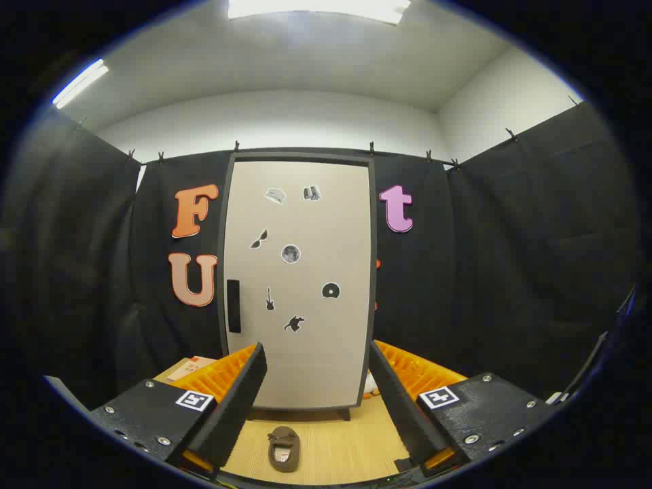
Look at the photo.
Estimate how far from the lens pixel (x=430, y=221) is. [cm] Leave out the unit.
106.1
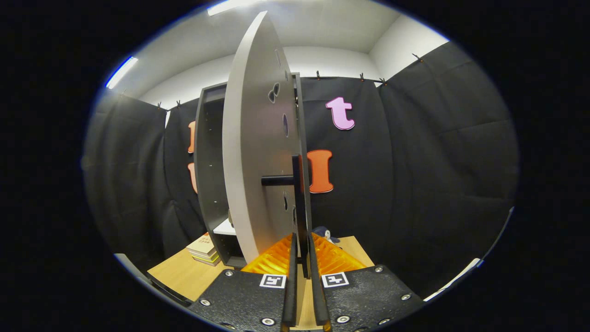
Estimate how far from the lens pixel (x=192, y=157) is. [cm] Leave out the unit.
83.2
